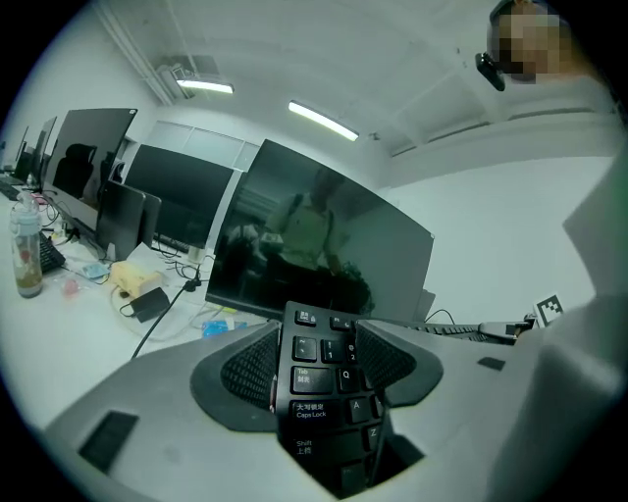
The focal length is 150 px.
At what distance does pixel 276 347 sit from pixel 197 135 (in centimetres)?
382.3

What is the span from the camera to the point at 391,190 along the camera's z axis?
257.9 cm

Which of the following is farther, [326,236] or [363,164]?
[363,164]

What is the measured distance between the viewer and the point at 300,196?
11.60 inches

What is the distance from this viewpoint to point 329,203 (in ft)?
1.036

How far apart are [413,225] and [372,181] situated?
10.364ft

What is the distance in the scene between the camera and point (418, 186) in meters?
1.955

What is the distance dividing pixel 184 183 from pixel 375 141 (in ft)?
12.683

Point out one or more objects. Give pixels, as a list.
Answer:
- keyboard [318,393]

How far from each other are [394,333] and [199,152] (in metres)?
3.623

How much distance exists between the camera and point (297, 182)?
291 mm

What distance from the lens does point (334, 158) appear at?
276.3 centimetres

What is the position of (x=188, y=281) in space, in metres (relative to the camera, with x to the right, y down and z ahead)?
(-0.357, 0.091, 0.335)

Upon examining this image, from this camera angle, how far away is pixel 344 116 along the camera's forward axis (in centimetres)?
234.9

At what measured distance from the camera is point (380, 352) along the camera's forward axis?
6.6 cm

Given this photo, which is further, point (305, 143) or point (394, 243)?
point (305, 143)

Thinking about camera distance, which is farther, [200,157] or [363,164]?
[363,164]

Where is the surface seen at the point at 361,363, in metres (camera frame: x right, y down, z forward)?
(0.029, 0.074, 0.080)
